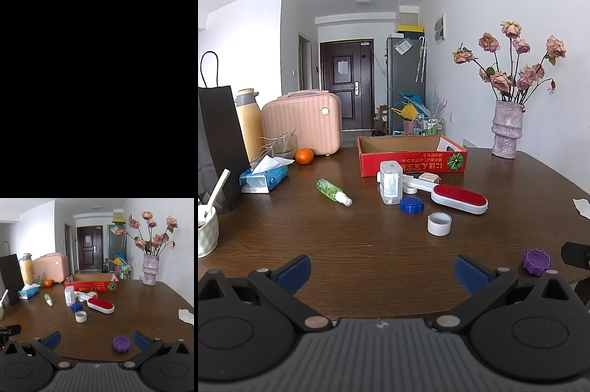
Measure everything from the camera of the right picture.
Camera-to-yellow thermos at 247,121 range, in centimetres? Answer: 73.6
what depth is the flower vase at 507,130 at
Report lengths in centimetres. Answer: 78.5
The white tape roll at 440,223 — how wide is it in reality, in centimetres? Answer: 4.5
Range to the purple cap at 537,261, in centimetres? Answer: 30.8
